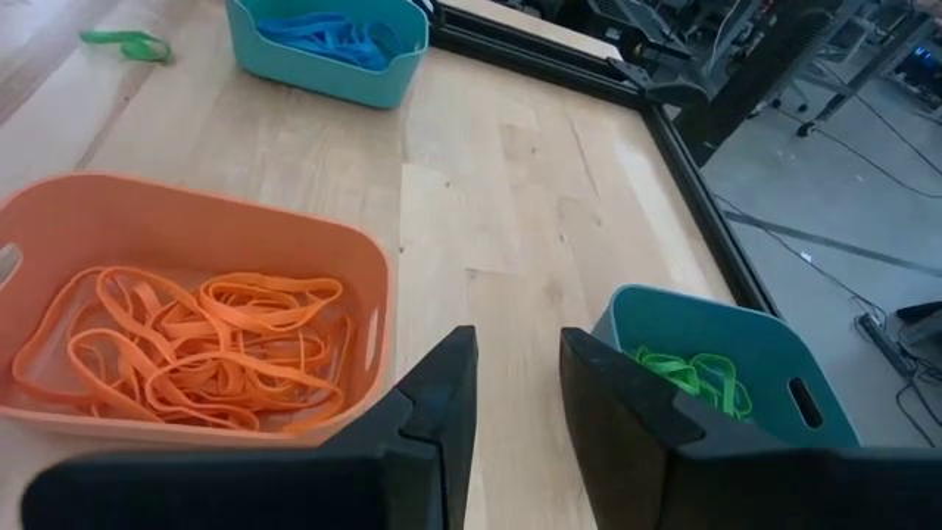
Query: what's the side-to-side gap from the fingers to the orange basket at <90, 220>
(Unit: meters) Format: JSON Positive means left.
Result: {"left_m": 0.183}
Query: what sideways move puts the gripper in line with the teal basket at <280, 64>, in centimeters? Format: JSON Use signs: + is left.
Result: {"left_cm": 16.0}
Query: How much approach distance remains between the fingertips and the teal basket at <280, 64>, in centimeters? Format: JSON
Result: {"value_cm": 30.1}
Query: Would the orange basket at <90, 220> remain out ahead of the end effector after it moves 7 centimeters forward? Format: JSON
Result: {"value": true}
